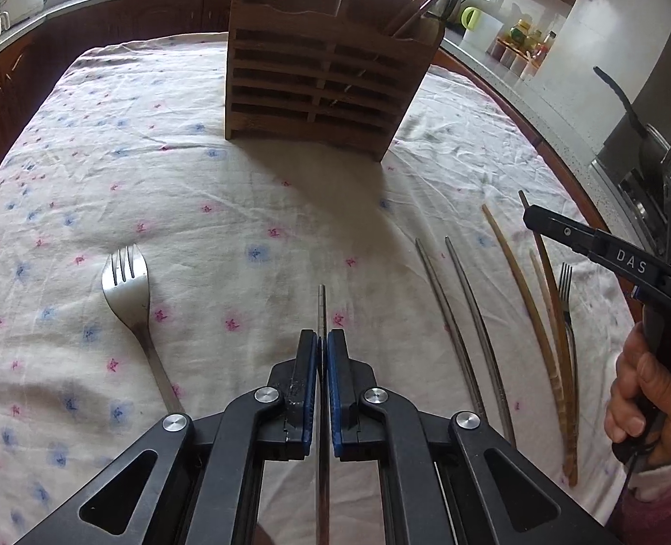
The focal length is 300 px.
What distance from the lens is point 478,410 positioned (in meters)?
0.159

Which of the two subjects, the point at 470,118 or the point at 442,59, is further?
the point at 442,59

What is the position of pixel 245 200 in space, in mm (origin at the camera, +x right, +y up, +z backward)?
(-59, 48, -188)

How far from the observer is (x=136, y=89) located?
22.6cm

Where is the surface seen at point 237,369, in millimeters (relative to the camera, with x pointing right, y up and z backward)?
(-47, -48, -135)

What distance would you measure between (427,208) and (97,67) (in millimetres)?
467

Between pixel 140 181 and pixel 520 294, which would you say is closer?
pixel 140 181

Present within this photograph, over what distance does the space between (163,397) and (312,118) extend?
0.704ft

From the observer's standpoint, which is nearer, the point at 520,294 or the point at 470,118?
the point at 520,294

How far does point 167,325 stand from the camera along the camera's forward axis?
5.27 inches

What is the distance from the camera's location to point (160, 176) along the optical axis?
17.8 cm

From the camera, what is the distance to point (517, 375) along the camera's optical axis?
0.591ft

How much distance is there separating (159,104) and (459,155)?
329 millimetres

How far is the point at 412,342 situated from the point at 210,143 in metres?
0.207

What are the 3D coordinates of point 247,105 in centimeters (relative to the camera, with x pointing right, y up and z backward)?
(-6.6, 12.7, -19.6)

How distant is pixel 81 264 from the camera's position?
13.0 centimetres

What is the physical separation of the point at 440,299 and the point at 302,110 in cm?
17.2

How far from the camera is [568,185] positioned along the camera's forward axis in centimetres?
41.3

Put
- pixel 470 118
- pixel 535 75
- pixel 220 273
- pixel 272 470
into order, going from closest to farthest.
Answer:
1. pixel 272 470
2. pixel 220 273
3. pixel 470 118
4. pixel 535 75

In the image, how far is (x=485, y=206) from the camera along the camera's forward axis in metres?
0.268

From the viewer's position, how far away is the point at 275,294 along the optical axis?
6.34 inches

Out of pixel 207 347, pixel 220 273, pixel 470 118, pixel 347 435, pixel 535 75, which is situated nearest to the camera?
pixel 347 435
